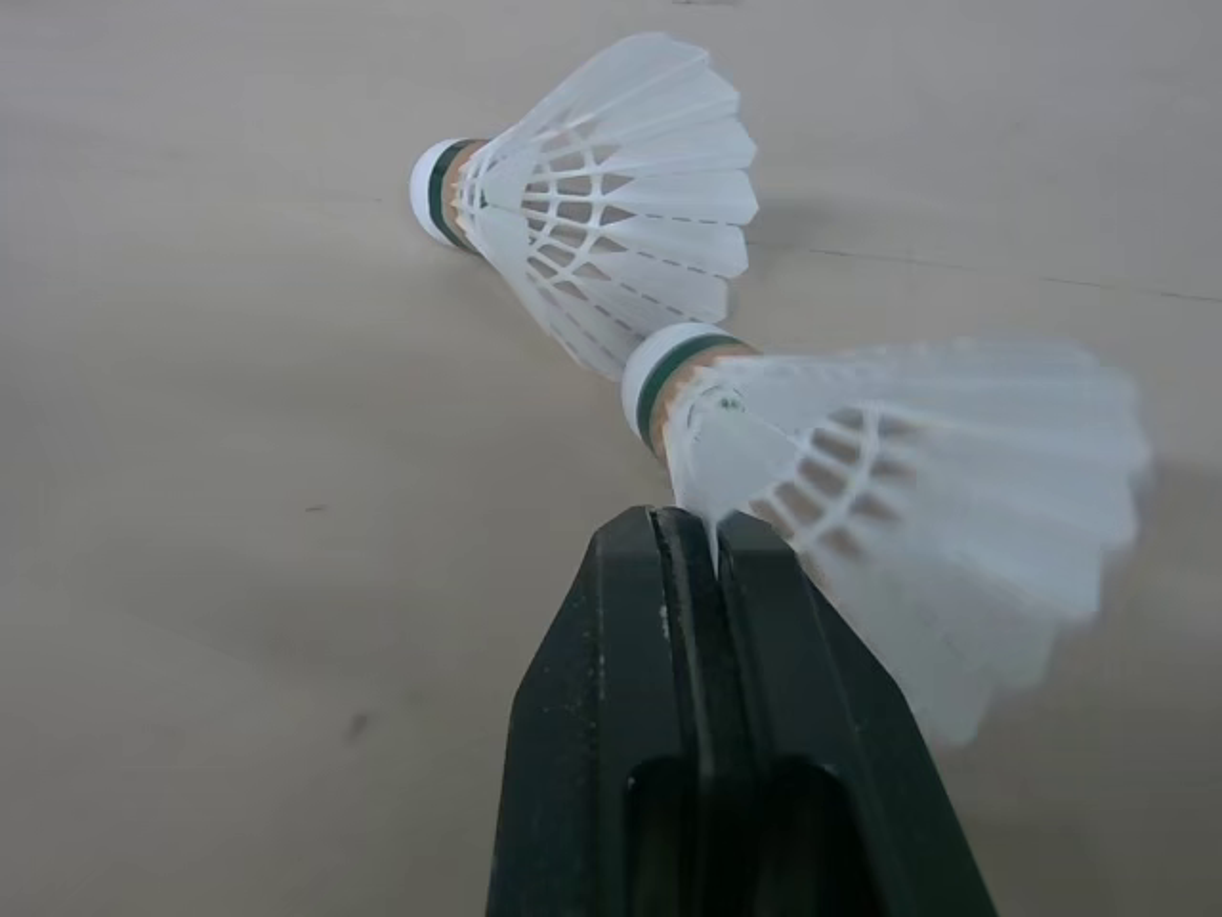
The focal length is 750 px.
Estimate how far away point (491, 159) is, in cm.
16.7
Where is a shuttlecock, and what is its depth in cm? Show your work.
Pixel: (608, 205)
Edges: (503, 274), (747, 137)
Size in the image = sqrt((747 - 503)**2 + (274 - 137)**2) = 280 px
Actual size ~ 6.1 cm
Distance from the camera = focal length * actual size / size in the image = 750 * 6.1 / 280 = 16.3 cm
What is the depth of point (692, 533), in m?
0.085
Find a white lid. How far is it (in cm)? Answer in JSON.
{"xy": [422, 170], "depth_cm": 18.6}
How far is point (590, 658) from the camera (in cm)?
6.6
